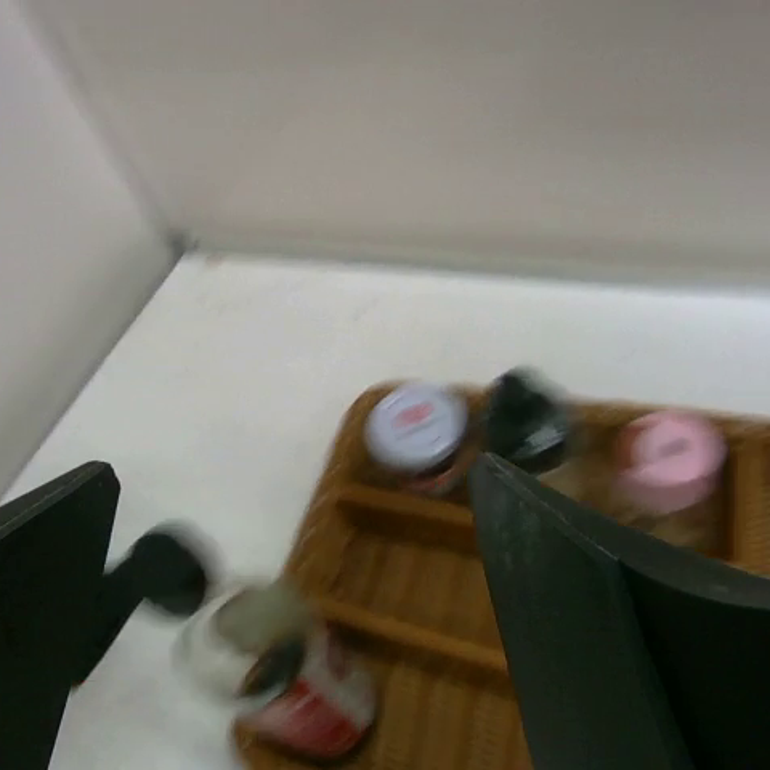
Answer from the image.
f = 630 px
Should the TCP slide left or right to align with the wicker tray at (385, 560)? Right.
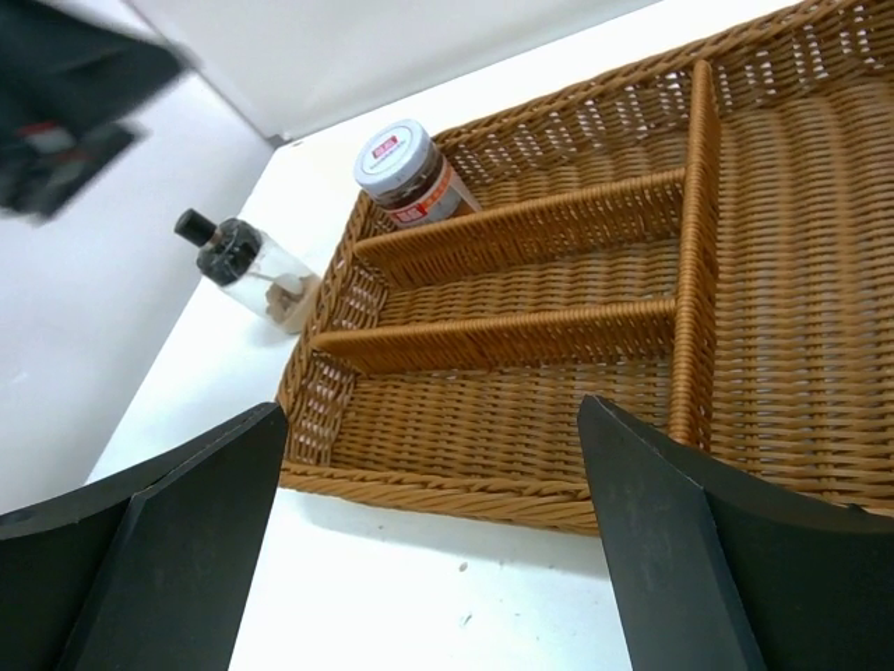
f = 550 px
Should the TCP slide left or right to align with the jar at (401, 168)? Left.
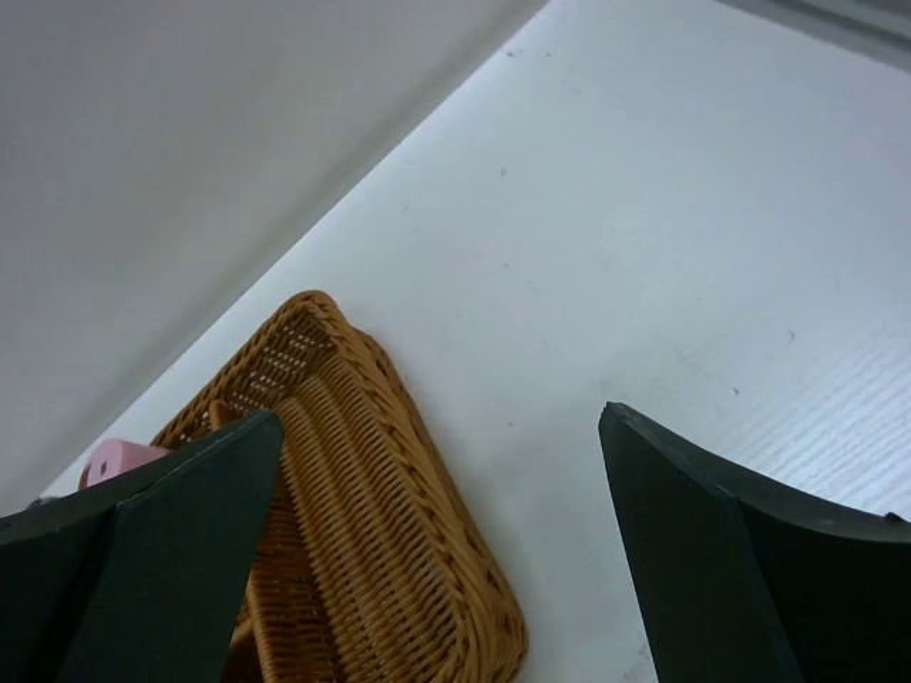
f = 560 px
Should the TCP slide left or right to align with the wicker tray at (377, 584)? Left.
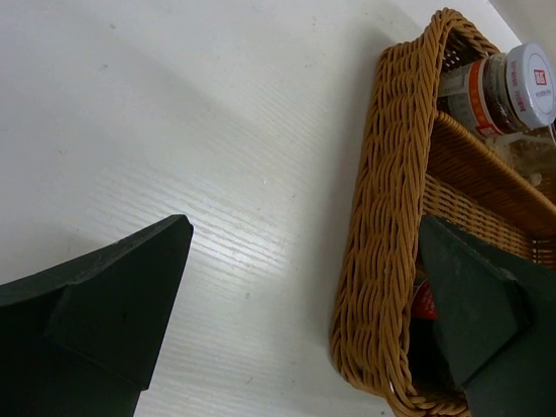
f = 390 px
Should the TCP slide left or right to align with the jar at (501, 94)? Right.
